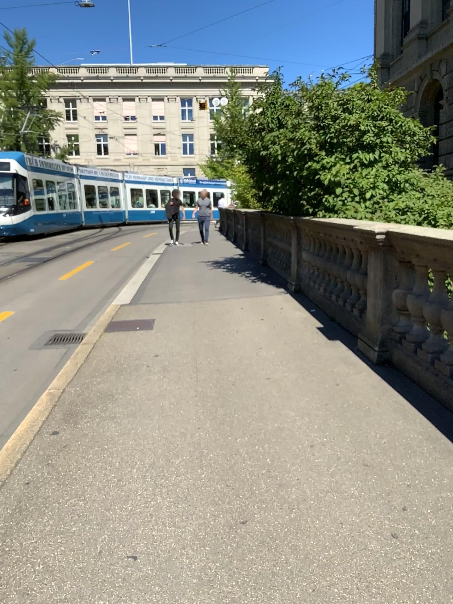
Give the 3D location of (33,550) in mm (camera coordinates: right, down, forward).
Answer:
(-783, 1005, 2035)

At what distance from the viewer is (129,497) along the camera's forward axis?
92.4 inches

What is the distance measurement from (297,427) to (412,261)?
4.81ft

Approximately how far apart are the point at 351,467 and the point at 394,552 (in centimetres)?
61

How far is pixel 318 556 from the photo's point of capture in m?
1.91

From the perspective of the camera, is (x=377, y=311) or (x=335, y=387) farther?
(x=377, y=311)

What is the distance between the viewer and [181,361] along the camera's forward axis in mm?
4250

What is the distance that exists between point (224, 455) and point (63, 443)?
3.05 feet

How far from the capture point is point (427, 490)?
2.30 meters

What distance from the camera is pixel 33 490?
2438 mm

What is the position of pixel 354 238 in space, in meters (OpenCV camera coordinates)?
(1.13, -0.55, 4.52)

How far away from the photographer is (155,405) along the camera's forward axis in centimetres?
339

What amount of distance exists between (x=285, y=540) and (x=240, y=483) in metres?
0.46

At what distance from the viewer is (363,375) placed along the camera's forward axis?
374 cm

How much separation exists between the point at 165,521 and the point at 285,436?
3.08 feet

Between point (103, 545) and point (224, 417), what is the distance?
4.11ft

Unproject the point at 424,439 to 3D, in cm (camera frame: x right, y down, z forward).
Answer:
(108, 76, 276)

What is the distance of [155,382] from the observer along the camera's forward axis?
3811mm

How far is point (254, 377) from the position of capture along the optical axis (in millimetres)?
3801
